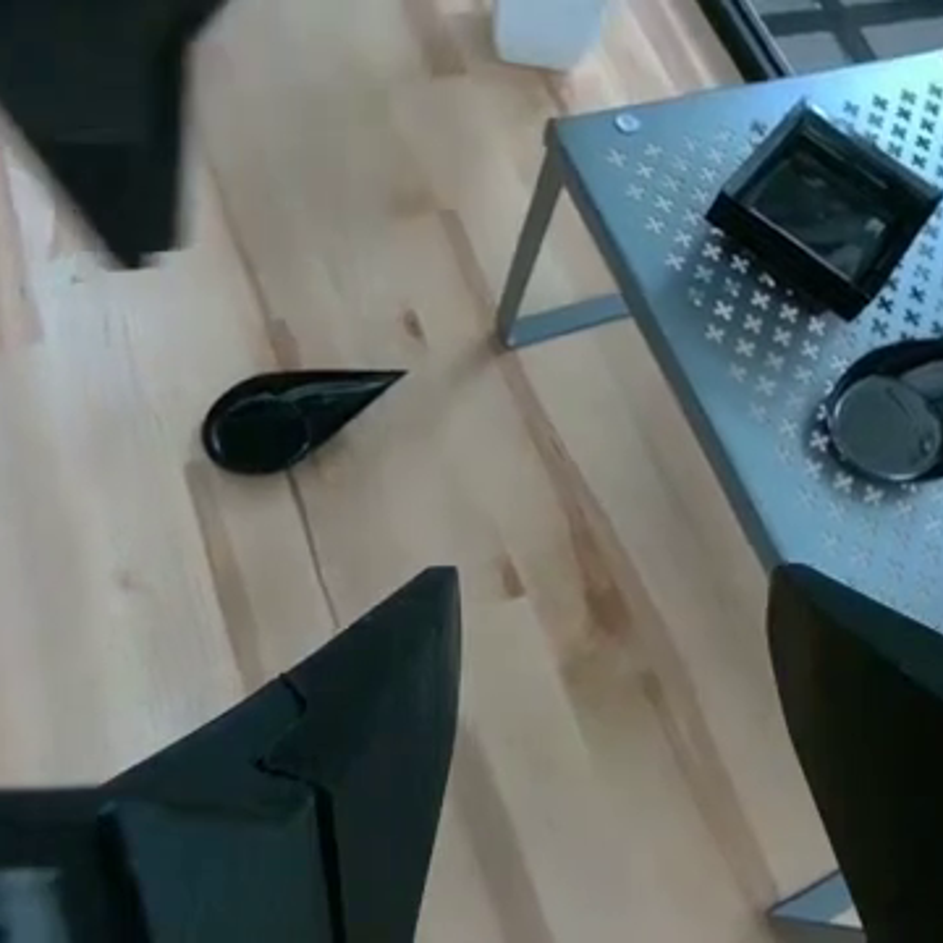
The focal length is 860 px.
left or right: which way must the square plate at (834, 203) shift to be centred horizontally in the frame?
Left
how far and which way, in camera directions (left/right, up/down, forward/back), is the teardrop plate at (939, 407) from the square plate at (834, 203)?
Right 0.031 m, down 0.074 m, back 0.013 m
